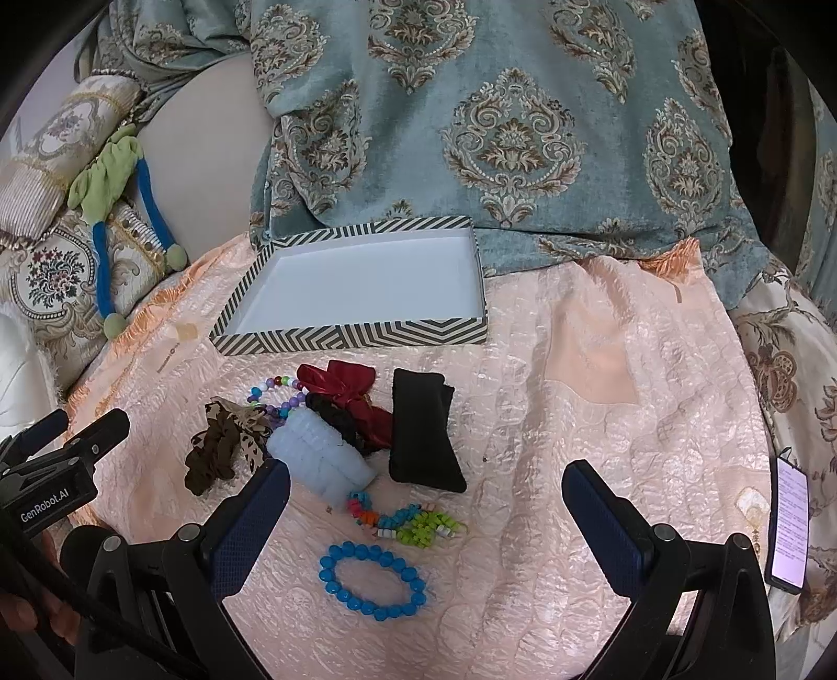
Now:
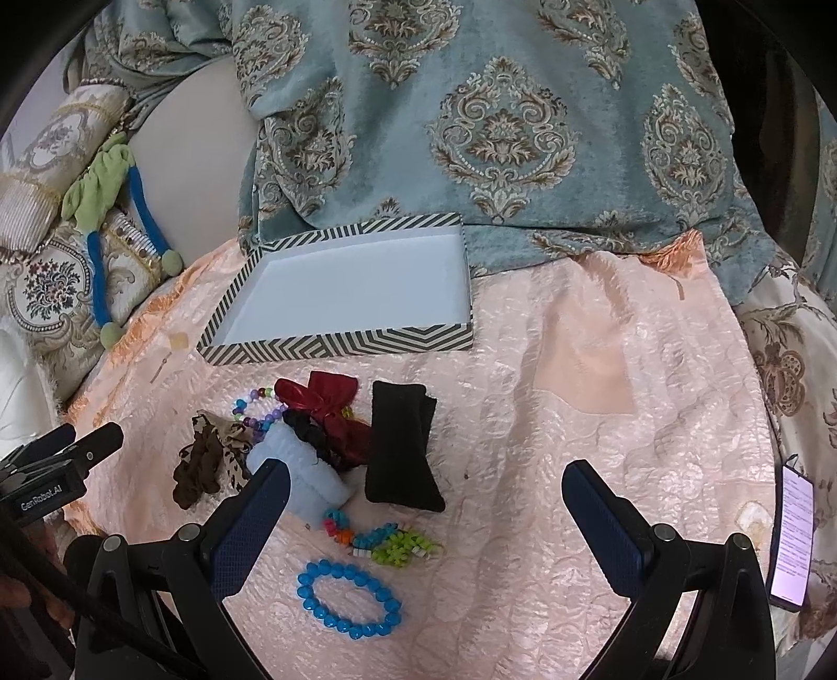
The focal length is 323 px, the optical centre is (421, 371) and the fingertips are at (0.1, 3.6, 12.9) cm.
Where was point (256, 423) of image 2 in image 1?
[273, 410]
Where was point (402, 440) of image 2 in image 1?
[423, 425]
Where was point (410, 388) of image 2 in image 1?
[429, 377]
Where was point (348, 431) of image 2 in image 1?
[371, 415]
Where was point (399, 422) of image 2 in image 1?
[419, 408]
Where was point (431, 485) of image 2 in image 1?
[454, 466]
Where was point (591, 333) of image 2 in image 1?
[596, 331]
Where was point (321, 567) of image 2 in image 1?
[345, 549]
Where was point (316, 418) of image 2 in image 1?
[338, 404]
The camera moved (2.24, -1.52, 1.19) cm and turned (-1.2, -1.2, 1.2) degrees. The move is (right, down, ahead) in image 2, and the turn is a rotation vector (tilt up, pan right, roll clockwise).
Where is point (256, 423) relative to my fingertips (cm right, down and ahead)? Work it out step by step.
In image 1: (273, 410)
Lens distortion: too large to triangulate
Depth: about 26.7 cm
Right of the camera: about -15.2 cm
Down from the camera: about 4.8 cm
From the fingertips = (right, down, depth) - fingertips = (-15.2, 4.8, 26.7) - (0.1, 3.6, 12.9) = (-15.3, 1.2, 13.8) cm
Would the fingertips close on that exact spot? no
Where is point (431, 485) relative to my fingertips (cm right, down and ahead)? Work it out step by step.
In image 1: (454, 466)
Lens distortion: small
Corrected for the turn = (454, 466) rotated by (1.2, 1.2, -1.2) degrees = (463, 458)
Disparity in x = 463 - 431 = 32 px
Pixels from centre = 463 - 421 = 42 px
Depth = (focal length * move right - pixels from centre * move ahead) / disparity = (323 * 2.24 - 42 * 1.19) / 32 = (723.52 - 49.98) / 32 = 673.54 / 32 = 21.0 cm
Right of the camera: about 0.7 cm
Down from the camera: about 7.8 cm
From the fingertips = (right, down, depth) - fingertips = (0.7, 7.8, 21.0) - (0.1, 3.6, 12.9) = (0.6, 4.2, 8.1) cm
Would the fingertips close on that exact spot? no
